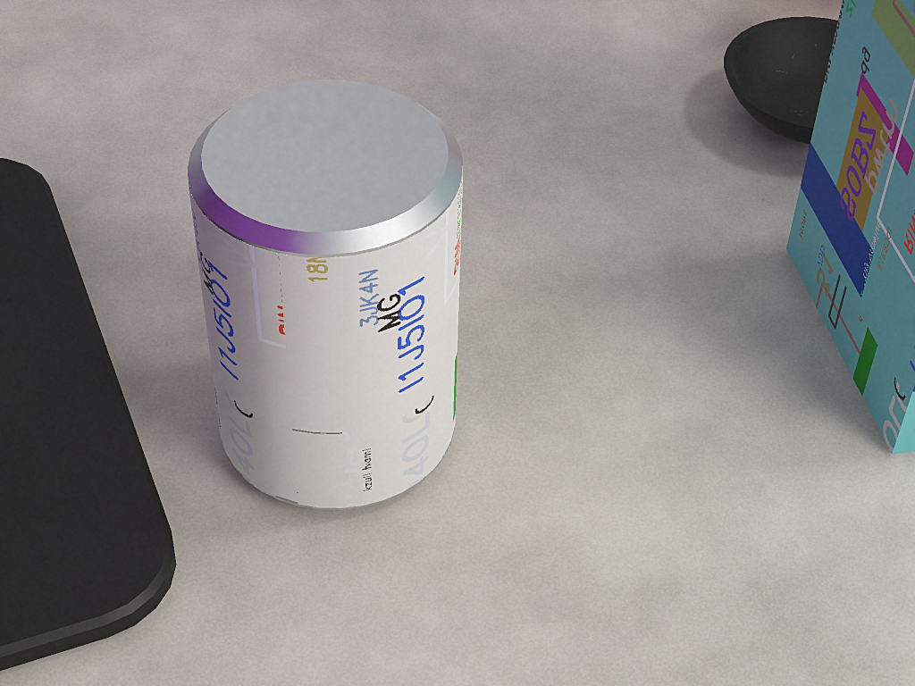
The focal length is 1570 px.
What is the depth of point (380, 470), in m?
0.46
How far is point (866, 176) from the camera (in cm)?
48.7
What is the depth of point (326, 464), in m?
0.45
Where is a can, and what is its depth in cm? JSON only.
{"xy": [331, 288], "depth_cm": 40.4}
